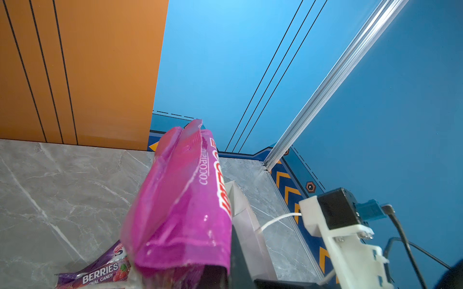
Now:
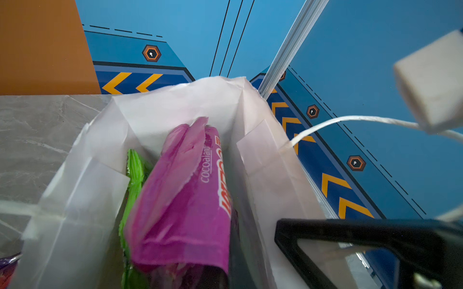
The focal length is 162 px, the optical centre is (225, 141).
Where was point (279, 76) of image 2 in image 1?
[284, 152]
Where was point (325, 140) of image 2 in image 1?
hidden
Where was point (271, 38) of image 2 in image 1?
[278, 124]
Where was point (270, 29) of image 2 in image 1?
[278, 119]
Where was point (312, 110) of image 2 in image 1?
[310, 186]
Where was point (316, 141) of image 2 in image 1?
hidden
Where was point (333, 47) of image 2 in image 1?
[325, 140]
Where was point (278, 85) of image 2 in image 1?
[283, 158]
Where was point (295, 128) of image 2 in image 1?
[296, 199]
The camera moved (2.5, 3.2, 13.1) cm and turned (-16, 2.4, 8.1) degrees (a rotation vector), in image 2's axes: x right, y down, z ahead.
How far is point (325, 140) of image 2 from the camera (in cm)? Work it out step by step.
Same point in image 1: hidden, so can't triangulate
Depth by eye: about 53.7 cm
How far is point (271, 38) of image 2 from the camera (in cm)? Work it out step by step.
Same point in image 1: (278, 124)
Lens distortion: small, but non-square pixels can throw off triangulation
Depth by eye: about 55.7 cm
